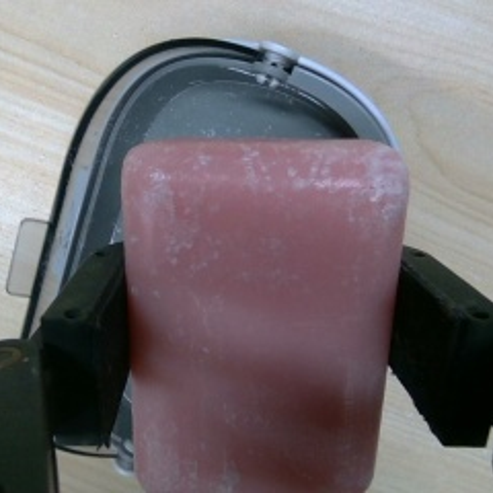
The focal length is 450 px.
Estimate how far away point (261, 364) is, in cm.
7.4
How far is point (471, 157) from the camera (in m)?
0.157
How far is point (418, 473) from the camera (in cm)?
19.1
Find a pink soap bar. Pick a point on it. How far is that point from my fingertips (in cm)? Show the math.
Where the fingertips would meet: pixel (252, 272), depth ≈ 11.2 cm
Pink soap bar: pixel (263, 220), depth ≈ 6.9 cm
Ahead = object depth - fingertip depth = 6.9 - 11.2 = -4.3 cm
Right of the fingertips ≈ -0.2 cm
Down from the fingertips ≈ -1.0 cm
Straight-line distance = sqrt(ahead^2 + right^2 + down^2) = sqrt((-4.3)^2 + (-0.2)^2 + (-1.0)^2) = 4.4 cm
